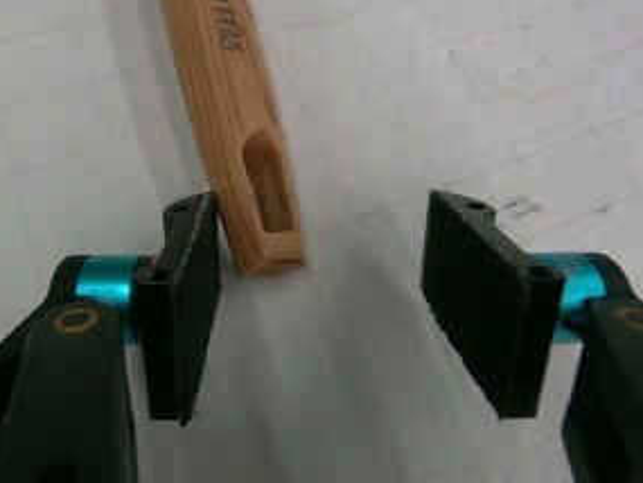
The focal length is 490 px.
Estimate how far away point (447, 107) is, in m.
0.130
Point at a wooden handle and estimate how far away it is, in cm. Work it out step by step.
Location: (215, 41)
Edge pixels: (190, 113), (271, 93)
Apparent span = √((271 - 190)² + (113 - 93)²) = 83 px
Actual span ≈ 1.6 cm
Distance = focal length · actual span / apparent span = 490 · 1.6 / 83 = 9.4 cm
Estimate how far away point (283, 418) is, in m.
0.099
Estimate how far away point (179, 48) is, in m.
0.099
